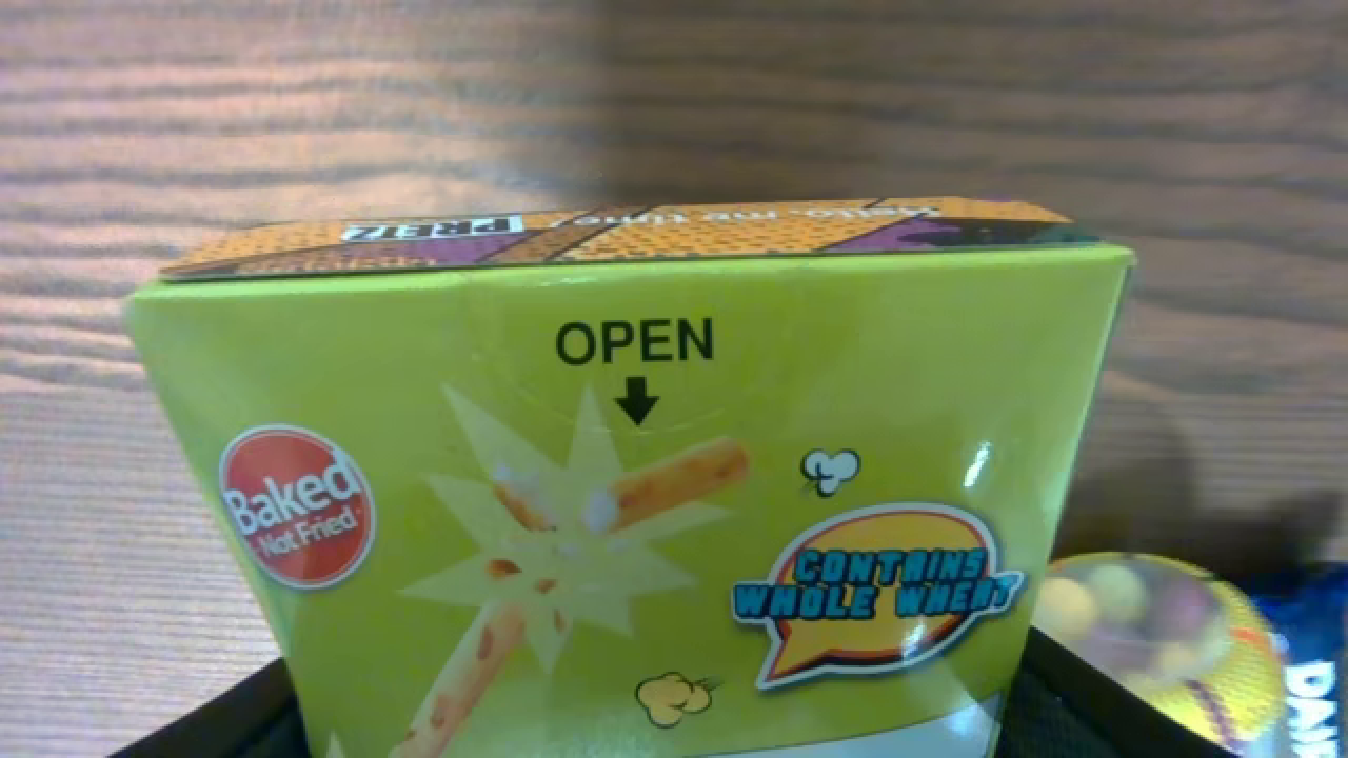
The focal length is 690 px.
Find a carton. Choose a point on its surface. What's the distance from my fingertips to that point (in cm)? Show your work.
Where the fingertips would meet: pixel (671, 622), depth ≈ 9.5 cm
Carton: pixel (628, 455), depth ≈ 5.8 cm
Forward = object depth − fingertip depth = 5.8 − 9.5 = -3.7 cm
Right of the fingertips ≈ -0.3 cm
Down from the fingertips ≈ -2.7 cm
Straight-line distance = √(forward² + right² + down²) = √((-3.7)² + (-0.3)² + (-2.7)²) = 4.6 cm
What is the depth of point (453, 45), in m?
0.155
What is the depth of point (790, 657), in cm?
6.7
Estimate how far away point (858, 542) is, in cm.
6.3
